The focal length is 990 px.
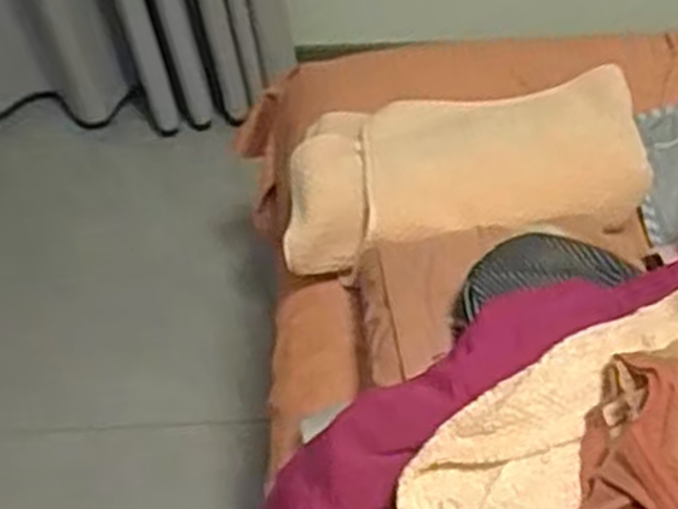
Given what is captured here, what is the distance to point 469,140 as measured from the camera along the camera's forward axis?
41.59 inches

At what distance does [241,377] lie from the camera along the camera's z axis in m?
1.627

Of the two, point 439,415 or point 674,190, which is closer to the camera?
point 439,415

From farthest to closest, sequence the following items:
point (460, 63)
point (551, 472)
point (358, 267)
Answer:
point (460, 63) > point (358, 267) > point (551, 472)

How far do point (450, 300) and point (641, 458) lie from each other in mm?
271

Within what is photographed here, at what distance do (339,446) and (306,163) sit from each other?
0.342 m

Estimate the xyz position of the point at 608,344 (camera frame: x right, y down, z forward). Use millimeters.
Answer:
(194, 64, 692)

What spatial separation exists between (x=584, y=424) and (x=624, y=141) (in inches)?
16.82

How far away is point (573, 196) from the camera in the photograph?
101.0cm

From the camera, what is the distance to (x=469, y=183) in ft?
3.402

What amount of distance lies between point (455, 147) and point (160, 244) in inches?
35.42

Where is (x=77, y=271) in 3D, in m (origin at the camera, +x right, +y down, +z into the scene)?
(-0.445, 0.034, 1.810)

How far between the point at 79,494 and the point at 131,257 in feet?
1.484

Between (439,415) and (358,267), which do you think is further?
(358,267)

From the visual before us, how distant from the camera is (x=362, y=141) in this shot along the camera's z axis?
1038 millimetres

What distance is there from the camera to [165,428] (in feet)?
5.235

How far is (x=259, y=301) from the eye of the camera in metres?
1.741

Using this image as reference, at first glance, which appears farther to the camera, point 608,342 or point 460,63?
point 460,63

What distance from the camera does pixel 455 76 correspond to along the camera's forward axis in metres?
1.248

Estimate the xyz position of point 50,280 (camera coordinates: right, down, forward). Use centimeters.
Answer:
(-48.6, 4.9, 179.8)

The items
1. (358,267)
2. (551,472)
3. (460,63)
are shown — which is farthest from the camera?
(460,63)

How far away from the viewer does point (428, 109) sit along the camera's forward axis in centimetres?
109.3

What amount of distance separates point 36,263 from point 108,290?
132mm
